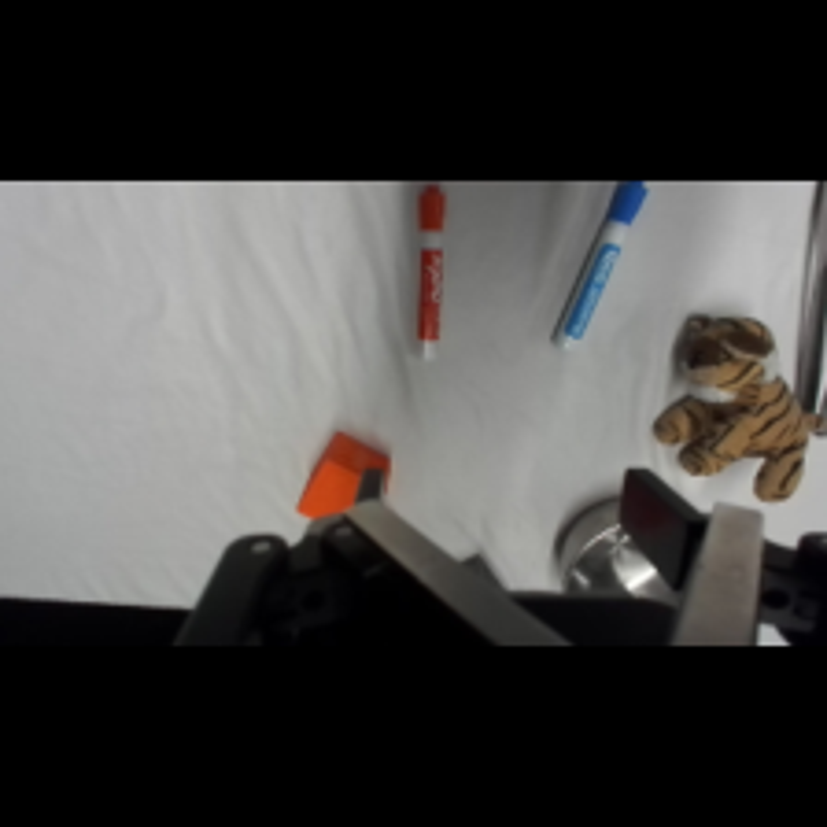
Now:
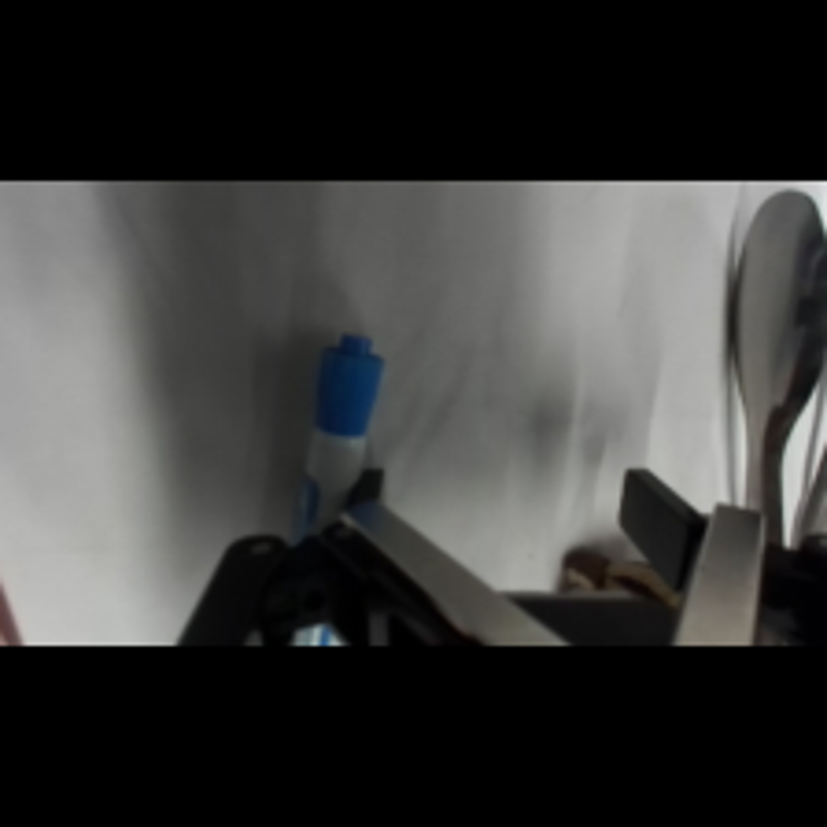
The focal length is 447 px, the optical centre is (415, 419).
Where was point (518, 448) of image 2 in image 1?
[667, 245]
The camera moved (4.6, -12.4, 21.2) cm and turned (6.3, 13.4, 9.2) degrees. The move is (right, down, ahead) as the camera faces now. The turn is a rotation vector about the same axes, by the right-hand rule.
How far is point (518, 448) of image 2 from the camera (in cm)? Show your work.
Match in image 1: (667, 245)
Lens distortion: small
Corrected for the turn = (667, 245) rotated by (-6.3, -13.4, -9.2) degrees = (515, 286)
Parallax in y = 286 − 448 = -162 px
Pixels from centre = 286 − 419 = -133 px
Depth = (focal length × move down − pixels from centre × move ahead) ÷ parallax = (447 × (-12.4) − (-133) × 21.2) ÷ (-162) = (-5542.8 − (-2819.6)) ÷ (-162) = -2723.2 ÷ (-162) = 16.8 cm
